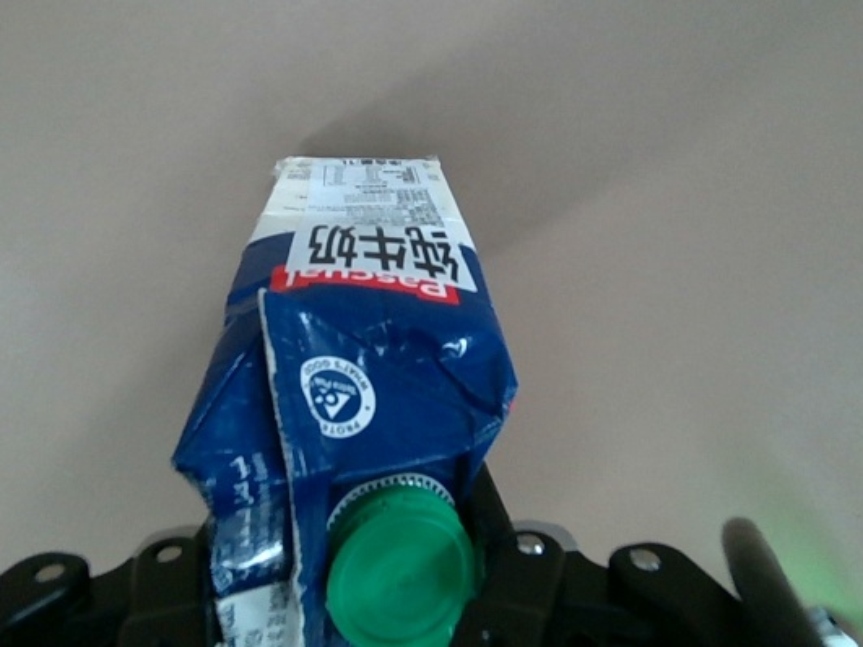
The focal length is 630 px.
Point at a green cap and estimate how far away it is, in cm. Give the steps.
Position in the image: (400, 582)
Edge pixels: (330, 566), (475, 566)
Size in pixels = 475 - 330 = 145 px
Physical size ≈ 2.8 cm
Distance = focal length * physical size / size in pixels = 630 * 2.8 / 145 = 12.2 cm
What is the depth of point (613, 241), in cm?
33.2
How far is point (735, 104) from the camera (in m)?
0.311
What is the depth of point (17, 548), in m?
0.371
